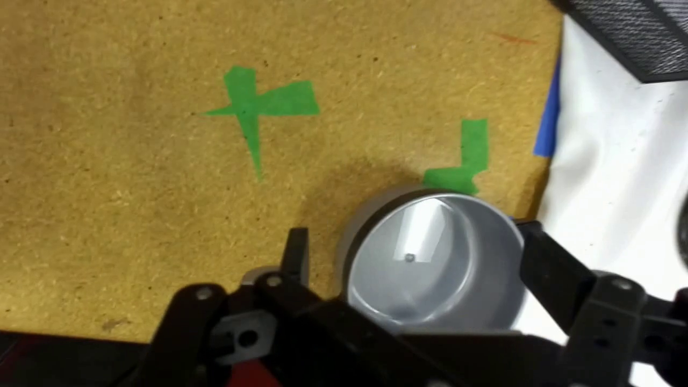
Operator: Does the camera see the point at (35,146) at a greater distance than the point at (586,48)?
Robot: Nope.
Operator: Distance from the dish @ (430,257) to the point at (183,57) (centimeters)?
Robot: 22.2 centimeters.
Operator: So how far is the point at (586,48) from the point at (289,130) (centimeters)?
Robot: 22.5 centimeters.
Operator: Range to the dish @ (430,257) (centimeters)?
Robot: 30.5 centimeters.
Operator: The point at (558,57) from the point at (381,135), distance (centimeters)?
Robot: 14.5 centimeters.
